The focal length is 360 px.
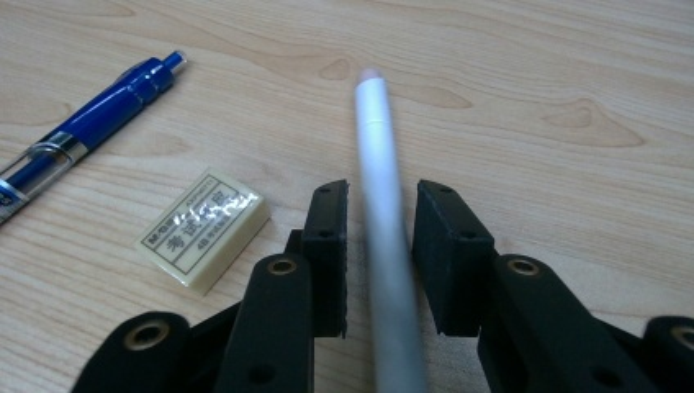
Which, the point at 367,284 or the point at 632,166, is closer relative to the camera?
the point at 367,284

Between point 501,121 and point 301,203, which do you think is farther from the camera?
point 501,121

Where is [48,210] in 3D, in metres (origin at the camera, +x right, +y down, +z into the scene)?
(-0.098, 0.005, 0.116)

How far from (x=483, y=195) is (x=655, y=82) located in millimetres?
105

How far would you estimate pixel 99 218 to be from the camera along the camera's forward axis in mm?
115

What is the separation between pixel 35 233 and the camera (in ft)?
0.365

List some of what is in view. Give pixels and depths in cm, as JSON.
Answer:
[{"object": "blue pen", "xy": [87, 130], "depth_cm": 12.3}, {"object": "pale eraser", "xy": [203, 228], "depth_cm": 10.0}]

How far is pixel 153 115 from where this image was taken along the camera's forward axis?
13.7 centimetres

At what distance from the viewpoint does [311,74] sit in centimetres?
15.2

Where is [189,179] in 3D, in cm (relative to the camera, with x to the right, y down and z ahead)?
(-5.5, -0.6, 12.3)

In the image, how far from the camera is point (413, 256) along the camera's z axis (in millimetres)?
96

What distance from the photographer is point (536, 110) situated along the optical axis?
0.144m

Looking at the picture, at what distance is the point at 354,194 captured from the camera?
106 mm

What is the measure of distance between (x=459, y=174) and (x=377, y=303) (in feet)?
0.209

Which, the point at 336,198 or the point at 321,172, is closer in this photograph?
the point at 336,198

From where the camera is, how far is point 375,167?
102mm

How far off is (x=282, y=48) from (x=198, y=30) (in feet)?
0.137

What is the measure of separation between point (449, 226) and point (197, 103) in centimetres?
11.4
